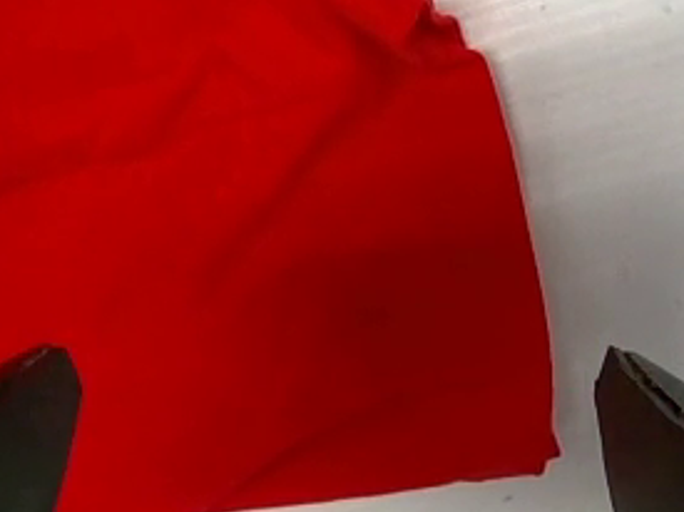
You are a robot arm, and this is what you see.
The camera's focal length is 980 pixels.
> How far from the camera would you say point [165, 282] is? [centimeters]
24.6 centimetres.
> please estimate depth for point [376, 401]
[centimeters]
24.8 centimetres.
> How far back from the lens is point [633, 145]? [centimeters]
22.4 centimetres.
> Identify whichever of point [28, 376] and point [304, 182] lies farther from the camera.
Point [304, 182].
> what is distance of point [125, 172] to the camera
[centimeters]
23.9 centimetres.
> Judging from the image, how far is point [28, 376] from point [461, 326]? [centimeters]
13.1 centimetres.
